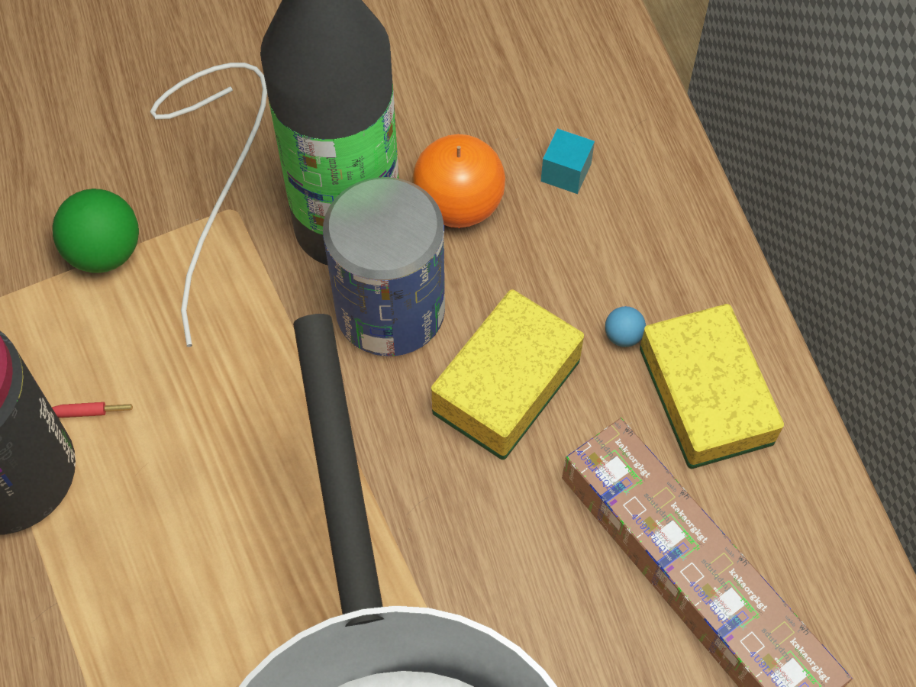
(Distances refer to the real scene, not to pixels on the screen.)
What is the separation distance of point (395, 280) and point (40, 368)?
10.28 inches

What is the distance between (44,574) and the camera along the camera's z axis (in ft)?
2.825

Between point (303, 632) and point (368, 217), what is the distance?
260 mm

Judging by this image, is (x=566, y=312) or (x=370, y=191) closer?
(x=370, y=191)

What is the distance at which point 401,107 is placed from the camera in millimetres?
1026

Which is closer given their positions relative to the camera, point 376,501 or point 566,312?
point 376,501

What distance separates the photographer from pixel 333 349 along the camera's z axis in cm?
77.9

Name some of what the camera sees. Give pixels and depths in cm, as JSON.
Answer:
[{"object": "plug", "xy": [88, 409], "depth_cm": 90.3}, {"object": "sponge", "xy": [507, 374], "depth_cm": 88.1}]

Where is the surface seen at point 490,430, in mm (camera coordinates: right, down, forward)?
(20, 54, 868)

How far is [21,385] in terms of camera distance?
77.8 cm

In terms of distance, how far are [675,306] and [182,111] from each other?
1.261 feet

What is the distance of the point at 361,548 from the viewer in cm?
74.3

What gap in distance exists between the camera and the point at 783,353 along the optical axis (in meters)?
0.932

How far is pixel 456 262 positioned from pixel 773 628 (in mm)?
328

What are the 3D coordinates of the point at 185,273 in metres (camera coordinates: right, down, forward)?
(-0.187, -0.048, 0.960)

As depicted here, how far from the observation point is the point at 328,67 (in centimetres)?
78.4

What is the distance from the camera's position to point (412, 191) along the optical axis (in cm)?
86.0

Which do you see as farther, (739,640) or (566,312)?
(566,312)
